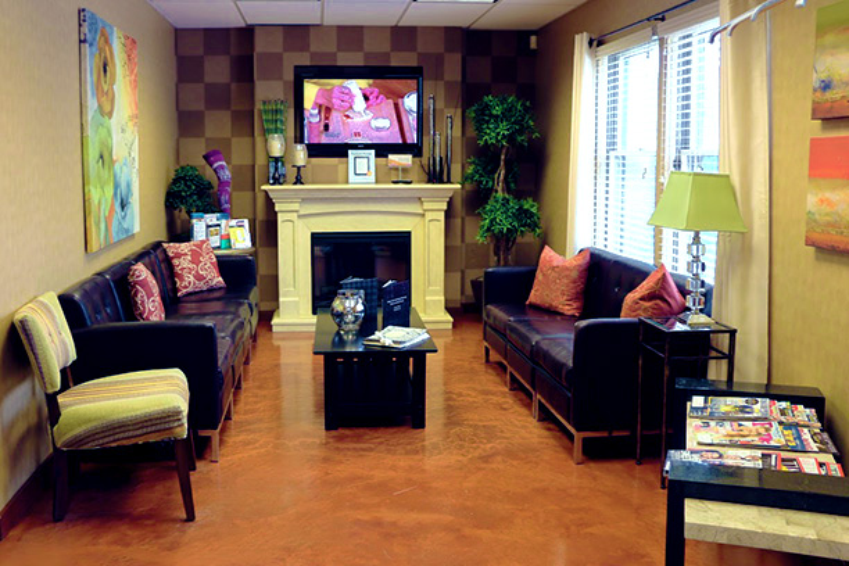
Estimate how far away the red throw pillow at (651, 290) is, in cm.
467.2
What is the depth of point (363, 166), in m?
8.117
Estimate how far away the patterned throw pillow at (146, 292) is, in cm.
521.5
